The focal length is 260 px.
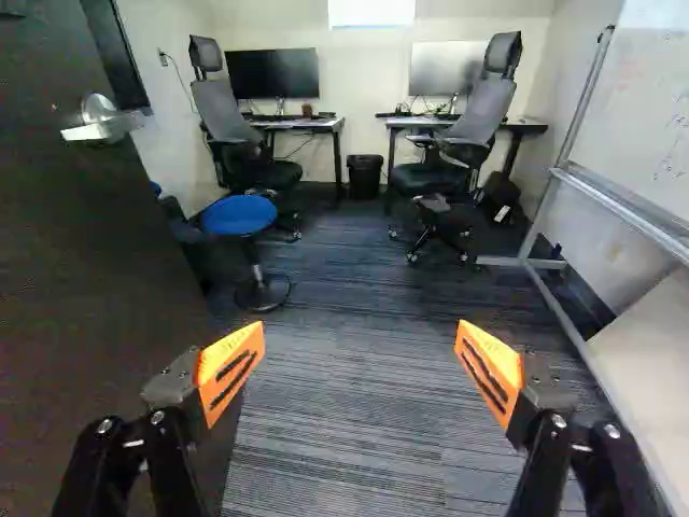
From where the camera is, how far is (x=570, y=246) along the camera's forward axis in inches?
62.80

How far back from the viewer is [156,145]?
183.3 centimetres

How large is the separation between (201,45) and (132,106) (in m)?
0.571

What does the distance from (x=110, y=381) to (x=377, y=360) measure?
93.7 cm

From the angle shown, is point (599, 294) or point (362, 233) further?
point (362, 233)

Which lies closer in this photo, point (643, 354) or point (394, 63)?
point (643, 354)

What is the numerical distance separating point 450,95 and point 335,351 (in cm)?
232.3

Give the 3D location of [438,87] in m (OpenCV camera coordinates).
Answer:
(0.721, -1.544, 2.154)

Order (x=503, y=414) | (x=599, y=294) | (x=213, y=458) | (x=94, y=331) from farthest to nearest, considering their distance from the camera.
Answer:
1. (x=599, y=294)
2. (x=213, y=458)
3. (x=94, y=331)
4. (x=503, y=414)

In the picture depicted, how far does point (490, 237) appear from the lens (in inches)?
79.95

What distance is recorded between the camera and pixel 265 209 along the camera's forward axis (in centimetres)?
119.1

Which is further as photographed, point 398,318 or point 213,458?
point 398,318

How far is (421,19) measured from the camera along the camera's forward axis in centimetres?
200.0

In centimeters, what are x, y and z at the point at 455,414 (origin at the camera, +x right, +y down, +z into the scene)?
(39.8, 56.2, 99.3)

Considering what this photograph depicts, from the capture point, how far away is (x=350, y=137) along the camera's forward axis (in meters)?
2.615

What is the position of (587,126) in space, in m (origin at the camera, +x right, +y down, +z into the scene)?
(1.037, -0.637, 1.108)

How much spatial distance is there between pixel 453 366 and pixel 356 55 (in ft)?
8.403

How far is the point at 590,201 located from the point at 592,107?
22.32 inches

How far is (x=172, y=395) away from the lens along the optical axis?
0.109m

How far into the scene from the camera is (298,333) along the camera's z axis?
1291 millimetres

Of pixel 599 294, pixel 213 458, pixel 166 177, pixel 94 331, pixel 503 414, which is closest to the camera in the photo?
pixel 503 414

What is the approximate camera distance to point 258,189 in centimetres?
176.5

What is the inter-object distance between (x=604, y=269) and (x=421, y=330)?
1013 millimetres
